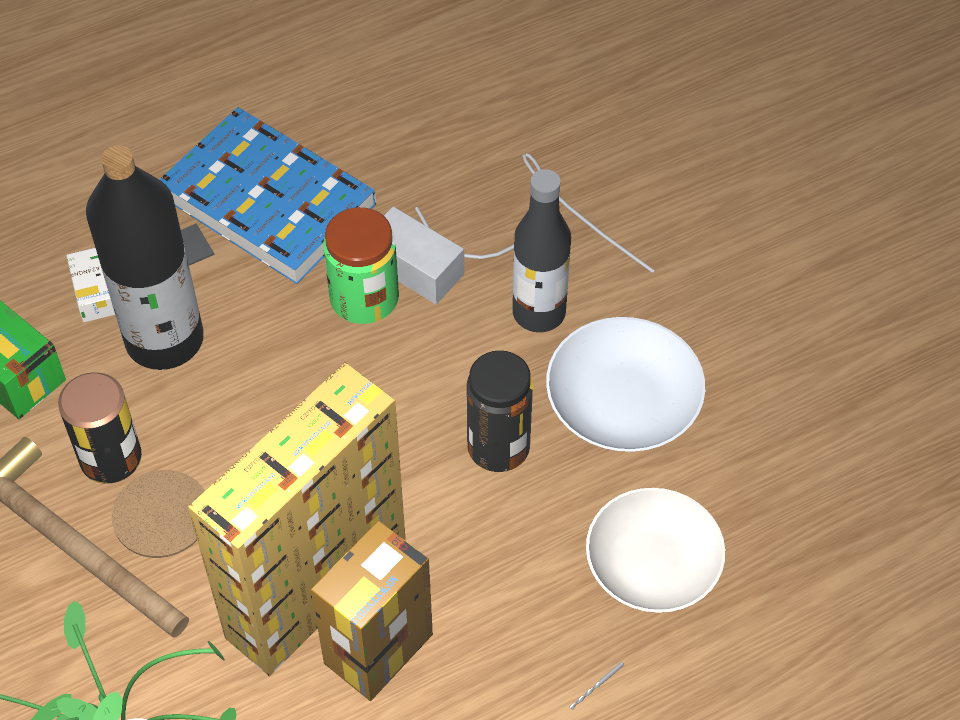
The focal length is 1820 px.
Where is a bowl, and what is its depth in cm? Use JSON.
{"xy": [625, 384], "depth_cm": 197.1}
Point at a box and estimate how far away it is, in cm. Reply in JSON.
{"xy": [298, 512], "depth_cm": 161.4}
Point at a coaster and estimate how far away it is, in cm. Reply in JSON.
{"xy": [156, 513], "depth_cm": 188.5}
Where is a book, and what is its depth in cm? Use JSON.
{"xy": [264, 192], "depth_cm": 208.5}
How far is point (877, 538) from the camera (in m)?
1.874
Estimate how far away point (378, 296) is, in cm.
197.6
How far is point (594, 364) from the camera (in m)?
1.983
